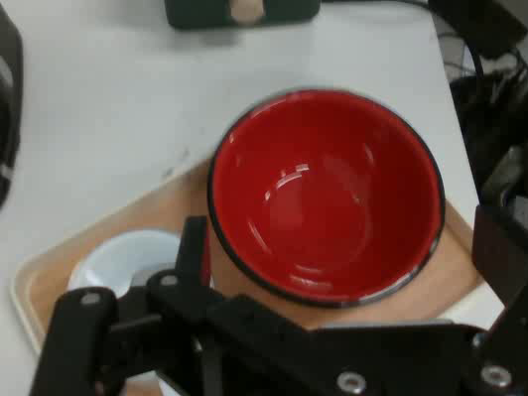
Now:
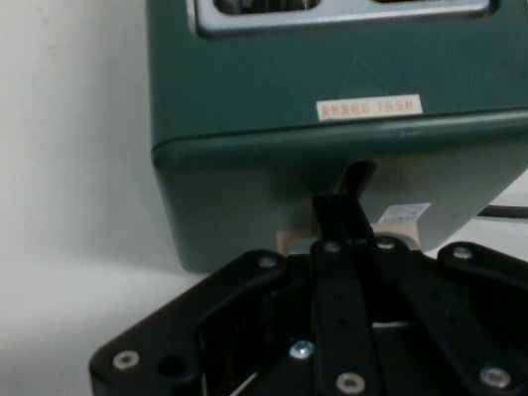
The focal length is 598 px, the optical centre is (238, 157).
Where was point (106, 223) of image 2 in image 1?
[126, 10]
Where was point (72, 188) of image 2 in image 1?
out of view
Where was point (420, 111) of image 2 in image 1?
out of view
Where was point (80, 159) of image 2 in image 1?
out of view
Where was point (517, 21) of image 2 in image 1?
out of view
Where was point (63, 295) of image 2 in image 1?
[101, 44]
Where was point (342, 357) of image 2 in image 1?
on the gripper
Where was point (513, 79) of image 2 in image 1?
out of view
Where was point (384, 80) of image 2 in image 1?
out of view
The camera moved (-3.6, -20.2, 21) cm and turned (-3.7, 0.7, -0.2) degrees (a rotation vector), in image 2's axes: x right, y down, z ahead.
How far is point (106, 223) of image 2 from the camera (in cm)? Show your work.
Match in image 1: (126, 10)
Lens distortion: small
Without the rotation = (126, 10) rotated by (3.7, -0.7, 0.2) degrees = (117, -32)
Disparity in y = -32 - 223 = -255 px
Pixels from centre = -32 - 157 = -189 px
Depth = (focal length * move down - pixels from centre * move ahead) / disparity = (598 * (-20.2) - (-189) * 21) / (-255) = (-12079.6 - (-3969)) / (-255) = -8110.6 / (-255) = 31.8 cm
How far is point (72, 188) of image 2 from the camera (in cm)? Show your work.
Match in image 1: out of view, so can't triangulate
Depth by eye: about 32.9 cm
